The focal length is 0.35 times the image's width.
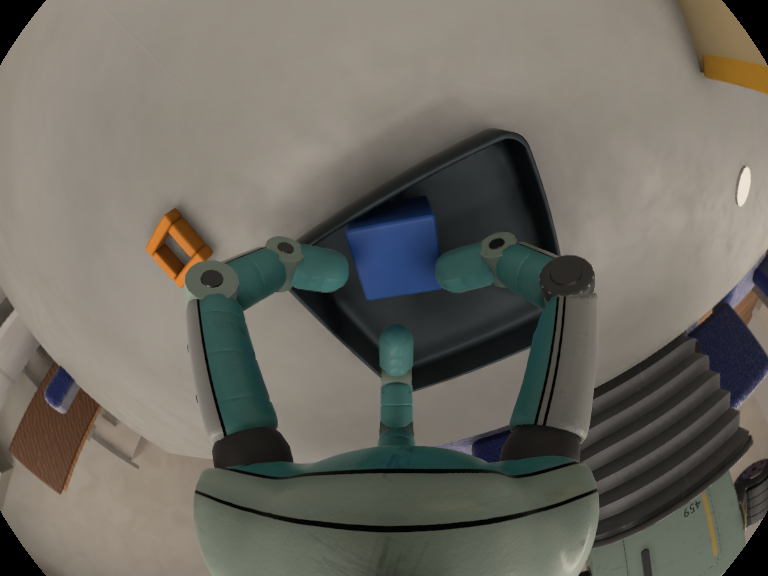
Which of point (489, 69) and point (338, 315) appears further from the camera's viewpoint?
point (338, 315)

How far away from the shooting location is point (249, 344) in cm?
6.4

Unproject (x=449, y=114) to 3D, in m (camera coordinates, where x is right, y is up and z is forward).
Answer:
(0.032, 0.084, 0.108)

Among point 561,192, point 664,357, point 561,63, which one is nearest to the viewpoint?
point 561,63

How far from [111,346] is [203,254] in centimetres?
35.0

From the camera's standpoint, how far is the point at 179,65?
8.2 cm

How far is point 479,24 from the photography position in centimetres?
7.7

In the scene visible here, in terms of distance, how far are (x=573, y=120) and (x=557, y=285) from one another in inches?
4.39

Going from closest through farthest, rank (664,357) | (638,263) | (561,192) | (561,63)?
(561,63)
(561,192)
(638,263)
(664,357)

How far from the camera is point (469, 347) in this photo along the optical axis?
19.5cm

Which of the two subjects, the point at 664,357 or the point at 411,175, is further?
the point at 664,357

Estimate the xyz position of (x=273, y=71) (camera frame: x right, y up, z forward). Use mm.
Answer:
(-55, 107, 94)

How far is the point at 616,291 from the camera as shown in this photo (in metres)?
0.168

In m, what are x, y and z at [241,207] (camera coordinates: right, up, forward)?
(-0.085, 0.048, 0.140)

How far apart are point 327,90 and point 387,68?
0.031m

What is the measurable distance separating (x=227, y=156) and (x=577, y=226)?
8.53 inches

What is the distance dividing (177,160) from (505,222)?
0.663ft

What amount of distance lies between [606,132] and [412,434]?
0.204 metres

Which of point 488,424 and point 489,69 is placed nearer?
point 489,69

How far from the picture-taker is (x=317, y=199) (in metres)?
0.138

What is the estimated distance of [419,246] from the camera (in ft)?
0.380

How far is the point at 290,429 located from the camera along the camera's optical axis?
33.0 cm

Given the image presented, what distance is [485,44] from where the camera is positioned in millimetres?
84
